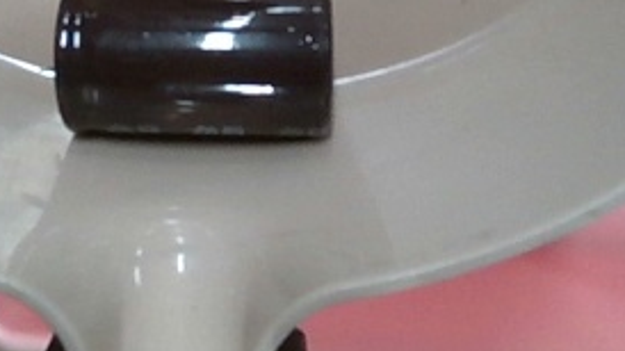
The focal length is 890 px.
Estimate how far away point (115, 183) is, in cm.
15.8
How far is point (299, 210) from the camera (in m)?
0.153
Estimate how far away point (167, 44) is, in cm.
15.8
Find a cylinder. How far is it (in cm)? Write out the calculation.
Position in the image: (195, 58)
Endpoints: (55, 61), (331, 61)
Size in the image = 331 - 55 = 276 px
Real size ≈ 5.0 cm
Depth = focal length · real size / size in the image = 890 · 5.0 / 276 = 16.1 cm
